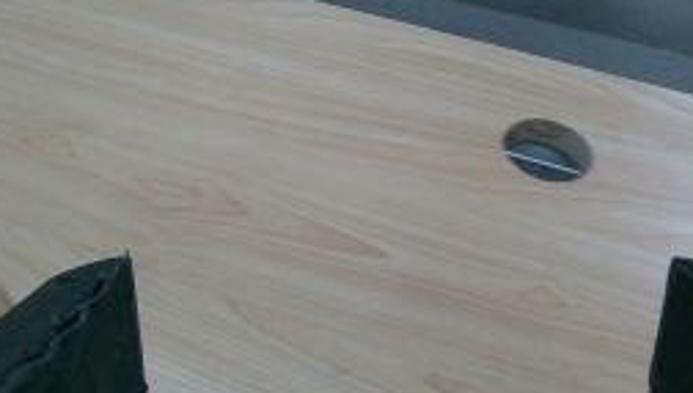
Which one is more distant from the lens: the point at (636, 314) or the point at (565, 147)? The point at (565, 147).
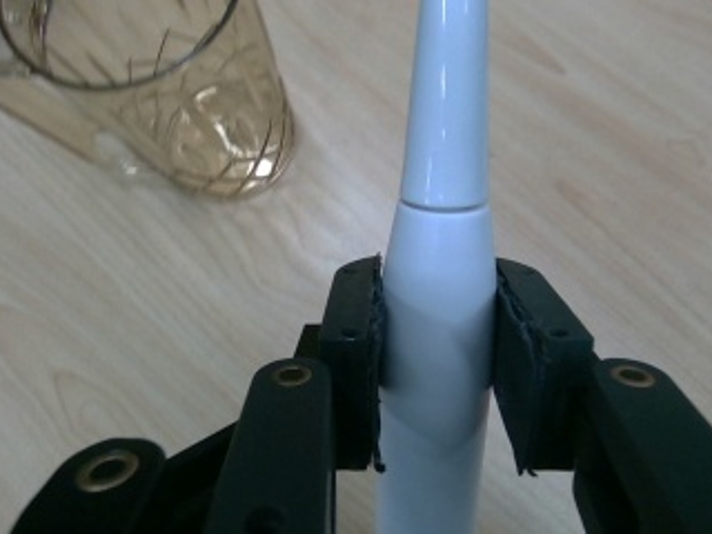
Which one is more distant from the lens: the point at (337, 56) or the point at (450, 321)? The point at (337, 56).
